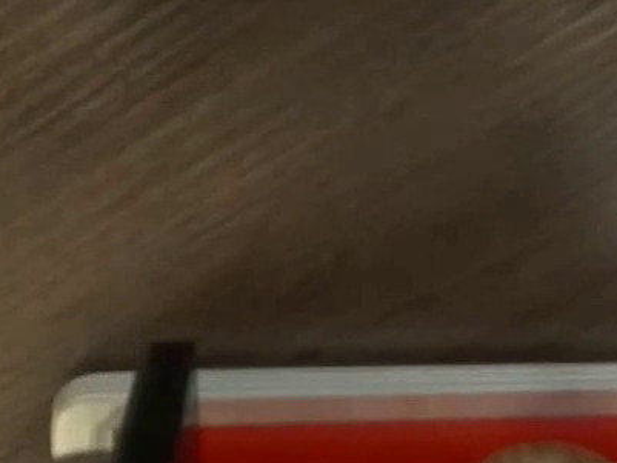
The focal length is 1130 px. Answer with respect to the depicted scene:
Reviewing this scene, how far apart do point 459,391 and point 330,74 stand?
64 millimetres

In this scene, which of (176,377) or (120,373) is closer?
(176,377)

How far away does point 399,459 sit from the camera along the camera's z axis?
195 millimetres

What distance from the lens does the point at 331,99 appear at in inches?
7.78

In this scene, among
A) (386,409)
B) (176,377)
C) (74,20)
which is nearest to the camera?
(176,377)

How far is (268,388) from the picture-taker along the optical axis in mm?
209

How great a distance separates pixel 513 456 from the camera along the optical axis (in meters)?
0.168

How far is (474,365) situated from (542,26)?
0.067m

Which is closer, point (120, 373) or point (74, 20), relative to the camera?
point (74, 20)

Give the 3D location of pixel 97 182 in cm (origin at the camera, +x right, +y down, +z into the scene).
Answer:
(-3.7, -0.9, 19.9)

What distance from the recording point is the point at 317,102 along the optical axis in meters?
0.198

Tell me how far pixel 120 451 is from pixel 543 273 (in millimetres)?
113

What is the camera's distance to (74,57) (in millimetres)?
191

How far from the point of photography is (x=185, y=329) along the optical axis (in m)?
0.212

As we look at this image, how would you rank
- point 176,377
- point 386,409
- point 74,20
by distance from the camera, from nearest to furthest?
point 176,377
point 74,20
point 386,409

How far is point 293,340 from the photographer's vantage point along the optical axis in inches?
8.48

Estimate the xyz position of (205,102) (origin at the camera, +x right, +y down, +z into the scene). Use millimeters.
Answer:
(-18, -22, 196)

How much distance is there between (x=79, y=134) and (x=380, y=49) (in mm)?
54

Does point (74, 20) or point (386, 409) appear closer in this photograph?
point (74, 20)

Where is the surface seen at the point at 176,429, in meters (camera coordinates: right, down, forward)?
(-0.015, 0.023, 0.130)

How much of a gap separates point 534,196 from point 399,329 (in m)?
0.036

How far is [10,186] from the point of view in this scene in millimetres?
199

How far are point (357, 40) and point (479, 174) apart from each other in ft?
0.111
